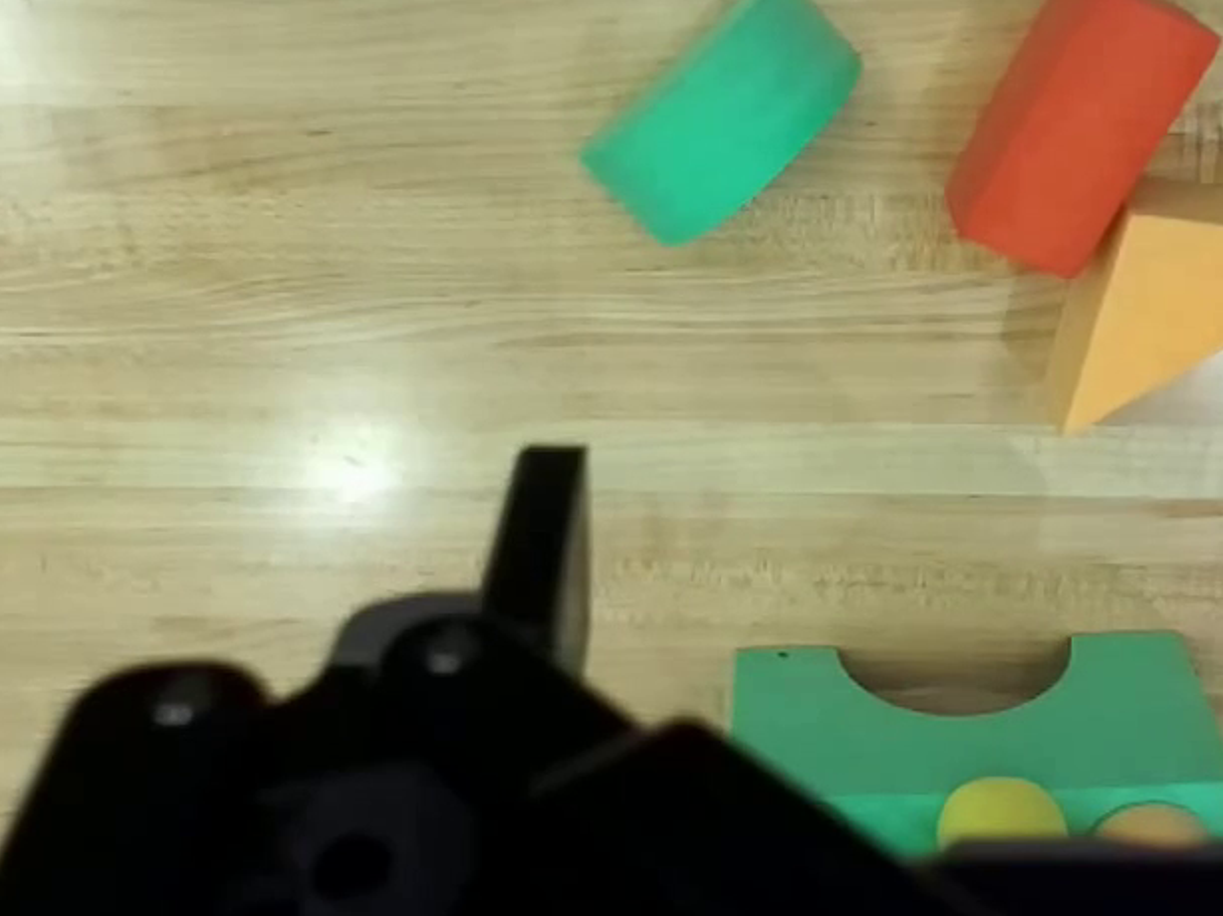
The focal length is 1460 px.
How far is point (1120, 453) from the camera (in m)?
0.47
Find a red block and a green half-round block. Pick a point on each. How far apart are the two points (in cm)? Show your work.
Red block: at (1114, 56), depth ≈ 37.4 cm
Green half-round block: at (743, 100), depth ≈ 38.2 cm
Offset in the image plane ≈ 9.5 cm
Depth offset = 38.2 − 37.4 = 0.8 cm
Straight-line distance = √(offset in the image plane² + depth offset²) = √(9.5² + 0.8²) = 9.5 cm
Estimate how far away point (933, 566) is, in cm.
49.2
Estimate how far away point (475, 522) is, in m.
0.50
